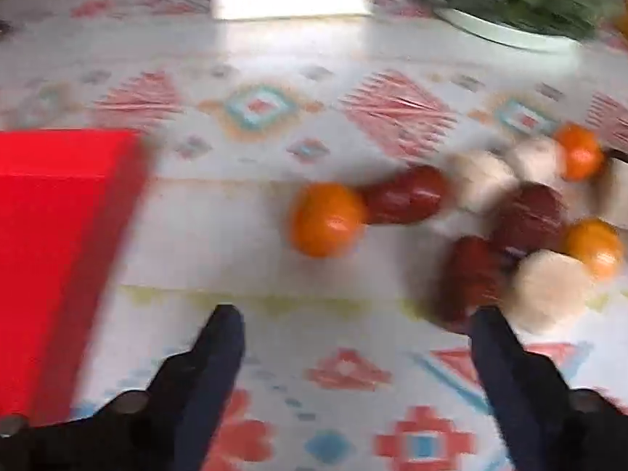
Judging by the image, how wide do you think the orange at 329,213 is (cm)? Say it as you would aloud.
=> three centimetres
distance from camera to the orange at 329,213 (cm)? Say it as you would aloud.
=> nineteen centimetres
